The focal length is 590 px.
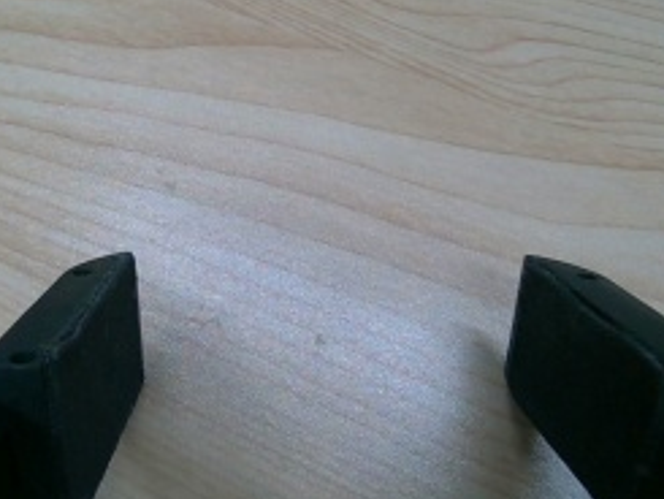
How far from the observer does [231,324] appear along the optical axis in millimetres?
109

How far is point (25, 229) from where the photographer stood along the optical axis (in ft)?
0.377

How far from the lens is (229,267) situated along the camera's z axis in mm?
115

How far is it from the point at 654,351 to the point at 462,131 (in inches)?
3.14

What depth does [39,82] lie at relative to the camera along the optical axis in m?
0.135

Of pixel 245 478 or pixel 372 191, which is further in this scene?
pixel 372 191

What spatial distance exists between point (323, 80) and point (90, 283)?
0.279ft

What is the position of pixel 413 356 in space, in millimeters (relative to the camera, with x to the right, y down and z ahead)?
(15, 20, 109)

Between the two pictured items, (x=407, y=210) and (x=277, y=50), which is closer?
(x=407, y=210)

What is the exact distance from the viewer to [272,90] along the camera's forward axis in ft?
0.458

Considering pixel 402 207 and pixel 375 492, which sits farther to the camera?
pixel 402 207

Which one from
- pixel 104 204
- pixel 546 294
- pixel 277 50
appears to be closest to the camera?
pixel 546 294

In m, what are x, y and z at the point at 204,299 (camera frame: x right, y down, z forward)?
(-0.024, 0.010, 0.111)

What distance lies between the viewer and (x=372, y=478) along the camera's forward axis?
9.7cm

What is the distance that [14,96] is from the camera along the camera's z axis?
13.3 cm

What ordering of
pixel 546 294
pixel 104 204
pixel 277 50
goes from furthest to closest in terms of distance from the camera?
pixel 277 50 > pixel 104 204 > pixel 546 294

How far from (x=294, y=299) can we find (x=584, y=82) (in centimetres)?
9.2

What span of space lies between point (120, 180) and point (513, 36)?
0.341 ft

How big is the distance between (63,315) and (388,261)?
67mm

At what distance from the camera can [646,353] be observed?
2.69 inches

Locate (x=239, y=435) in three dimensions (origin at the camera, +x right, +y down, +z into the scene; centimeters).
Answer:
(-1.6, 3.2, 9.8)

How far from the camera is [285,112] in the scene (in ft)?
0.448

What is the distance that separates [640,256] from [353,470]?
74 mm
